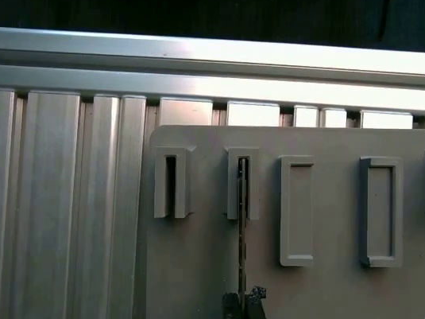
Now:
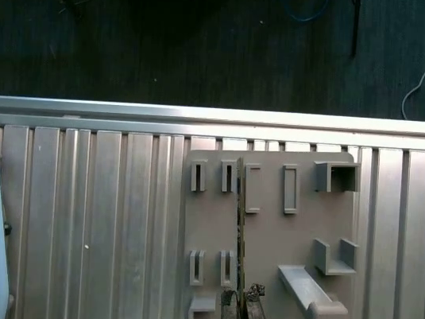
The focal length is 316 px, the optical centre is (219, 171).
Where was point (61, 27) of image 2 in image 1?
[32, 1]
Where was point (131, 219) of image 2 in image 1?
[33, 275]
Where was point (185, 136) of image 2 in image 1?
[148, 98]
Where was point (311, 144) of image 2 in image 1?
[416, 114]
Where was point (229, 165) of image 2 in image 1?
[243, 157]
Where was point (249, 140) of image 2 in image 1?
[283, 106]
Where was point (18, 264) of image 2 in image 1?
out of view
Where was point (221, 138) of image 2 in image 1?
[224, 102]
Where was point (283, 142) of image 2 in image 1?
[357, 111]
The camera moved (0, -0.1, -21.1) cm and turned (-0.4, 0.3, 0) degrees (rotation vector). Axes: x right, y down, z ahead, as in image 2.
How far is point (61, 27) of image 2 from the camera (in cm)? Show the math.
In image 1: (32, 1)
Lens distortion: small
Without the rotation = (32, 1) rotated by (0.4, -0.3, 0) degrees = (29, -2)
Disparity in x = 29 - 61 = -32 px
Pixels from centre = 29 - 219 = -190 px
Depth = (focal length * move right - pixels from centre * move ahead) / disparity = (316 * 0 - (-190) * (-21.1)) / (-32) = (0 - 4009) / (-32) = -4009 / (-32) = 125.3 cm
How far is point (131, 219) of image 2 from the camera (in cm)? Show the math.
In image 1: (33, 275)
Lens distortion: small
Without the rotation = (33, 275) rotated by (0.4, -0.3, 0) degrees = (31, 273)
Disparity in x = 31 - 131 = -100 px
Pixels from centre = 31 - 219 = -188 px
Depth = (focal length * move right - pixels from centre * move ahead) / disparity = (316 * 0 - (-188) * (-21.1)) / (-100) = (0 - 3966.8) / (-100) = -3966.8 / (-100) = 39.7 cm
